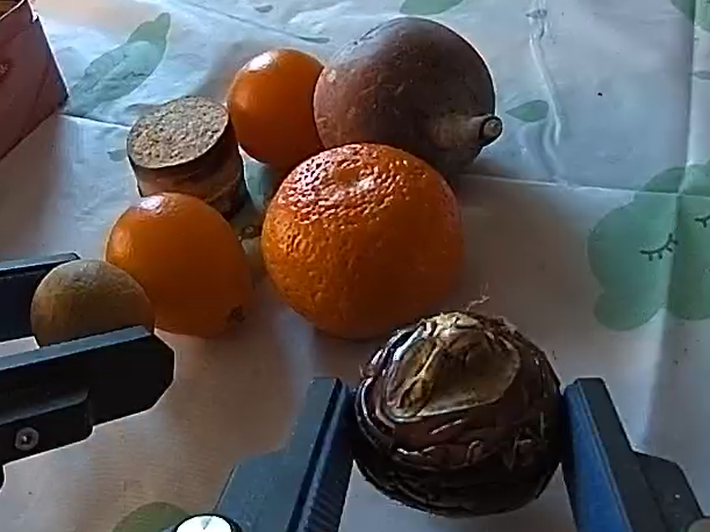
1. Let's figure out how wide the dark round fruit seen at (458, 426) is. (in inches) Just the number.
1.3
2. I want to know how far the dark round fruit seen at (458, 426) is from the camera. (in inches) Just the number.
4.2
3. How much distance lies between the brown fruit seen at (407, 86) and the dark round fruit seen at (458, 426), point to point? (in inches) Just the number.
3.8
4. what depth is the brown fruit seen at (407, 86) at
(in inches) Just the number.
7.0
